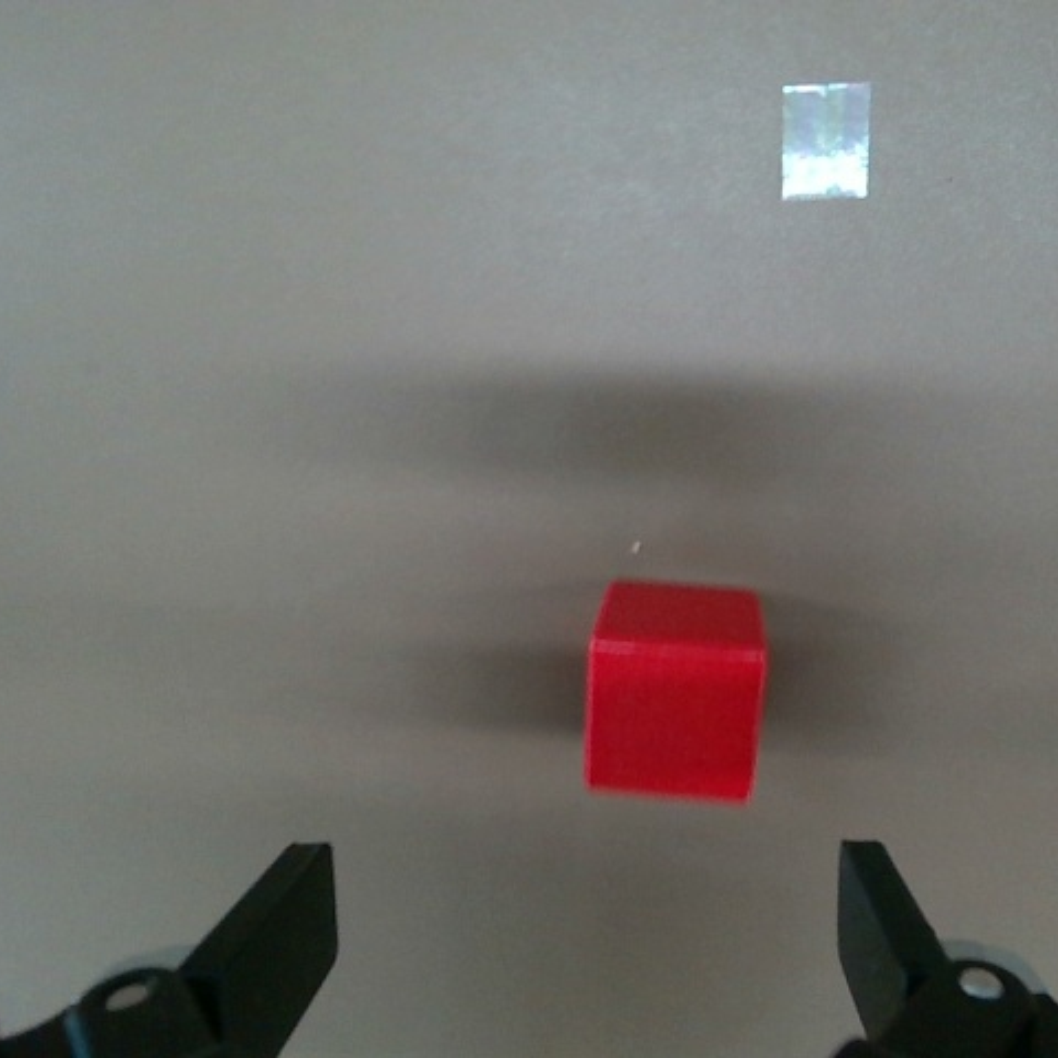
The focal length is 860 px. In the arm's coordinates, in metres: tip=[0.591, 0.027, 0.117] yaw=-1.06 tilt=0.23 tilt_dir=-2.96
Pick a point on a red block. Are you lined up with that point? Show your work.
Red block: pixel (675, 673)
Going straight down, the gripper lands at: (624, 676)
Offset right in the image ≈ 0.014 m
Offset up in the image ≈ 0.000 m
Image right, in the arm's axes = (cos(yaw), sin(yaw)) = (cos(-1.06), sin(-1.06)) = (0.489, -0.872)
Image up, in the arm's axes = (-sin(yaw), cos(yaw)) = (0.872, 0.489)
Move = offset right · image right + offset up · image up = 0.014 · (0.489, -0.872) + 0.000 · (0.872, 0.489) = (0.007, -0.012) m
Target = tip + move = (0.591, 0.027) + (0.007, -0.012) = (0.598, 0.015) m
Distance to move = √(0.007² + (-0.012)²) = 0.014 m
Lined up (within 0.02 m)? 0.014 < 0.02, so yes
